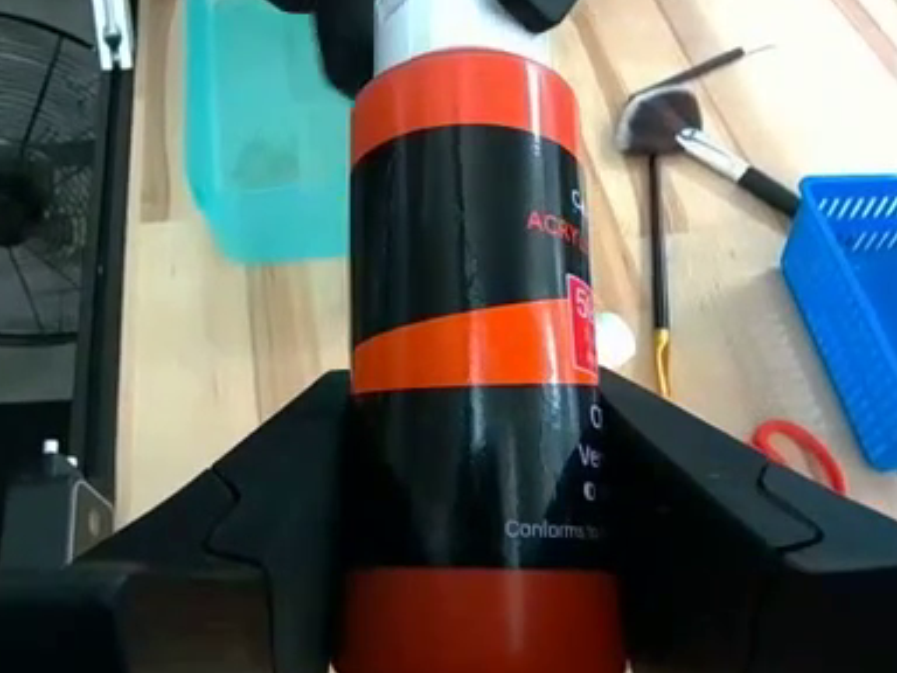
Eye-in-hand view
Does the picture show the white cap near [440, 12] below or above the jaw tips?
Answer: Above.
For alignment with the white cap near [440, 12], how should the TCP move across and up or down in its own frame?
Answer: 7 mm left, 53 mm up.
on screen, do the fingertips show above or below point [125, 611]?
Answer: Above.
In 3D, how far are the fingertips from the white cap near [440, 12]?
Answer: Around 55 mm.
